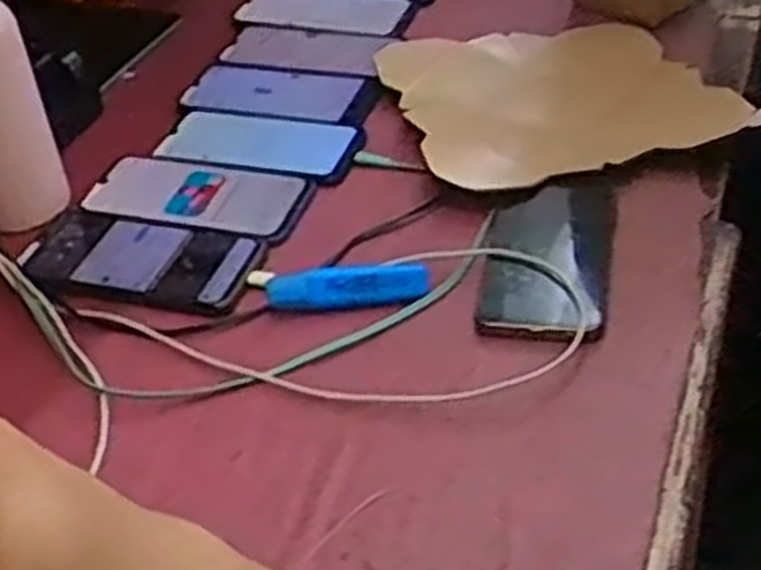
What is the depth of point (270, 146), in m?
0.855
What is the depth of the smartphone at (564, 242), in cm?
70.1
